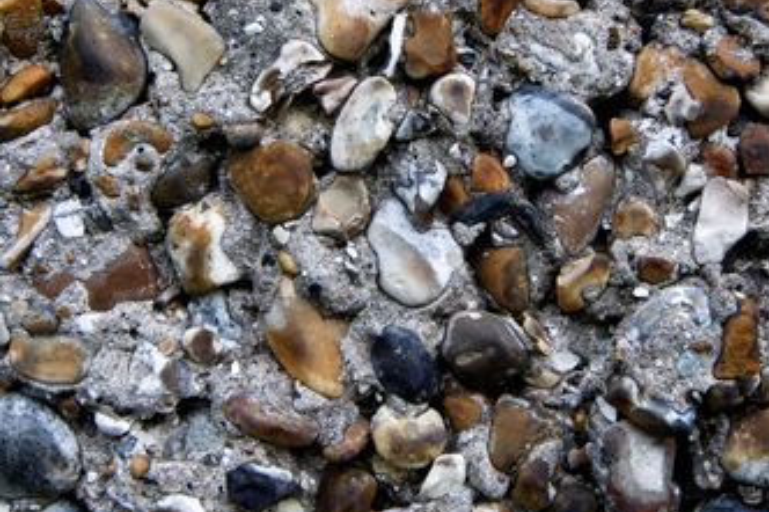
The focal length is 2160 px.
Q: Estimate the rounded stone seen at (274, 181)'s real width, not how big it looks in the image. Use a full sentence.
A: The physical width of the rounded stone seen at (274, 181) comes out to 0.023 metres.
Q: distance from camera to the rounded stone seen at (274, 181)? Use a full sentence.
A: Seen from the camera, the rounded stone seen at (274, 181) lies at a depth of 0.551 metres.
